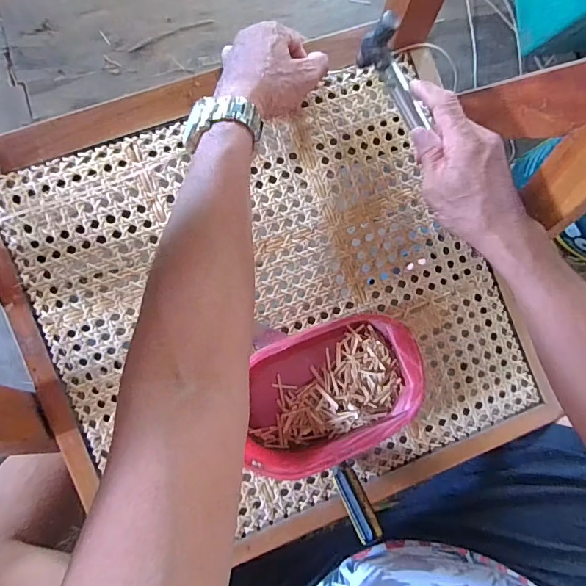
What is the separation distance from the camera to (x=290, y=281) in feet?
1.496

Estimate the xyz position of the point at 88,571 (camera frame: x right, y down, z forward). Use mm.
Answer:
(-96, 130, 205)

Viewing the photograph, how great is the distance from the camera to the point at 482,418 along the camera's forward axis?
0.479 meters

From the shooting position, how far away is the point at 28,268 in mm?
421

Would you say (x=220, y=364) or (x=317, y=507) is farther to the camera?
(x=317, y=507)

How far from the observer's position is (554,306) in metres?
0.352

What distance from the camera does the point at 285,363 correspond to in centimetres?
44.7

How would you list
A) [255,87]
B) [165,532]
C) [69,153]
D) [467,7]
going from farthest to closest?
[467,7] > [69,153] > [255,87] > [165,532]

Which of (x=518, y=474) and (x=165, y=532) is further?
(x=518, y=474)

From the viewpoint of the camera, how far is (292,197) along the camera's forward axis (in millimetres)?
458

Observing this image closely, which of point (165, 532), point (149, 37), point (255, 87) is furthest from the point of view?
point (149, 37)

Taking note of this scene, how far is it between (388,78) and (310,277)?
20.8 cm

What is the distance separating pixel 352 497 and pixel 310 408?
9.1 centimetres

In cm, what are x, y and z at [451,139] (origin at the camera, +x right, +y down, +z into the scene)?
(13.6, -13.2, 37.5)

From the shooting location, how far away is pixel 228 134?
0.339 m

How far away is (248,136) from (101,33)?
0.720 meters

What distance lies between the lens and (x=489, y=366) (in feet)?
1.575

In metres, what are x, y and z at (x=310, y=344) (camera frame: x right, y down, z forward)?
(0.018, 0.053, 0.451)

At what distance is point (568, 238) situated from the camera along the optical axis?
78.4 cm

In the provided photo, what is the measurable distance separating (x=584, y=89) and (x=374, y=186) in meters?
0.196

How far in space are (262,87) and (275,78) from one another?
0.017 m

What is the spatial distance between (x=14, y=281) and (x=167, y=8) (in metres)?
0.729

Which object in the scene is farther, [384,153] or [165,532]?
[384,153]
